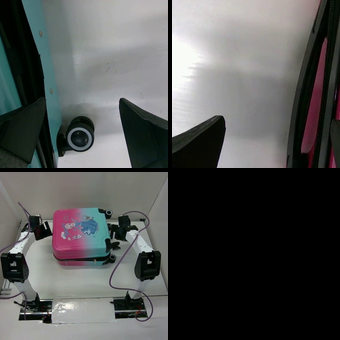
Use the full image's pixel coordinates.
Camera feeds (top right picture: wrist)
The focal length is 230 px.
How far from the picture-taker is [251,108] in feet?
0.931

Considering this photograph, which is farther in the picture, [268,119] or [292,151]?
[268,119]

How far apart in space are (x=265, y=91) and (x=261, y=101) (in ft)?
0.042

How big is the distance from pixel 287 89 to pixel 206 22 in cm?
12.6

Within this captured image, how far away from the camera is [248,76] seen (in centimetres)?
27.9

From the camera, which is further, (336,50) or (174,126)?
(174,126)

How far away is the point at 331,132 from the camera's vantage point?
0.141 meters

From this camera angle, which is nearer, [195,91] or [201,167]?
[201,167]

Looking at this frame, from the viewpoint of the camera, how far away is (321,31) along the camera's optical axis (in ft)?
0.692

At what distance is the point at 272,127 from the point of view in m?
0.291

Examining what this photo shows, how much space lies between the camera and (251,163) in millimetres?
292

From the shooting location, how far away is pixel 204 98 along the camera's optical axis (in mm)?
274

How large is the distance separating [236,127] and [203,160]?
6.65 inches

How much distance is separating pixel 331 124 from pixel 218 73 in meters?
0.164

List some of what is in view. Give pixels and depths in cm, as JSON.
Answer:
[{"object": "black side handle", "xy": [303, 112], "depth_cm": 22.5}]

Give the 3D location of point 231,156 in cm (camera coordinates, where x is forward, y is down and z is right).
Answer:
(28.8, 9.3, -3.2)

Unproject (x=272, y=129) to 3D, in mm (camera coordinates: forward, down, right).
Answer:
(291, 61, 22)

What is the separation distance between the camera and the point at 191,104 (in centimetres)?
27.3
